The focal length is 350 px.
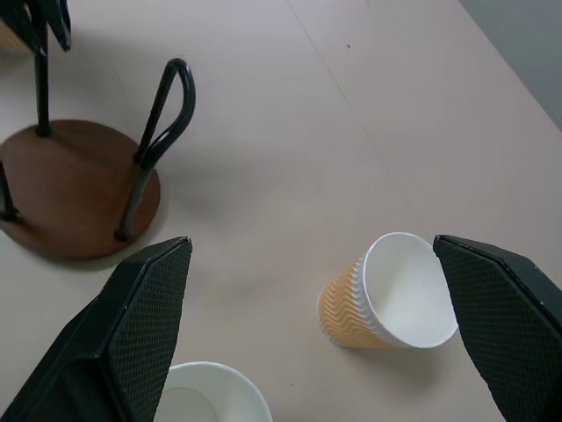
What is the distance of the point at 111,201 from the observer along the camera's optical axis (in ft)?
0.824

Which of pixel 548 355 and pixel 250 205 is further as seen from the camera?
pixel 250 205

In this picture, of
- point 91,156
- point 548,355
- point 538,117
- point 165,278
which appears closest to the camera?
point 548,355

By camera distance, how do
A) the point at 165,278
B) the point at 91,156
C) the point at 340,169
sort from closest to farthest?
the point at 165,278, the point at 91,156, the point at 340,169

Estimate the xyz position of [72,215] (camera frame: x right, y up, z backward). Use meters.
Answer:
(-0.141, -0.003, -0.237)

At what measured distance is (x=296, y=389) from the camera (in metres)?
0.250

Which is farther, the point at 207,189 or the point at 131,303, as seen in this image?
the point at 207,189

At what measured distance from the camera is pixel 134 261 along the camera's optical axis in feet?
0.256

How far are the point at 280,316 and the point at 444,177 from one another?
0.278 meters

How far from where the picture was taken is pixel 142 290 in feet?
0.227

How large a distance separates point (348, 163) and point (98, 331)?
33.5cm

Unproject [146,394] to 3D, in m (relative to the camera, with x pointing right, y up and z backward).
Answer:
(-0.026, -0.037, -0.069)

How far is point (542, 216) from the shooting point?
1.505 ft

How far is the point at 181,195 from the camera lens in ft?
0.918

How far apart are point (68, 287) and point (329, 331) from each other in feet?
0.619

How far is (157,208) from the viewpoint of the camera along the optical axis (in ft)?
0.859

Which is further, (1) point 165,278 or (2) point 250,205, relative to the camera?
(2) point 250,205

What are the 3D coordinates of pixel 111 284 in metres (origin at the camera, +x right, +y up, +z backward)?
(-0.034, -0.015, -0.071)

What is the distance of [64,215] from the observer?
0.770 feet

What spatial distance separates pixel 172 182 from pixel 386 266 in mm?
182

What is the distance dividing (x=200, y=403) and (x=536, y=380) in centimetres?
20.2

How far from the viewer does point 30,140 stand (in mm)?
246

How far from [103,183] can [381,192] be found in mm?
265
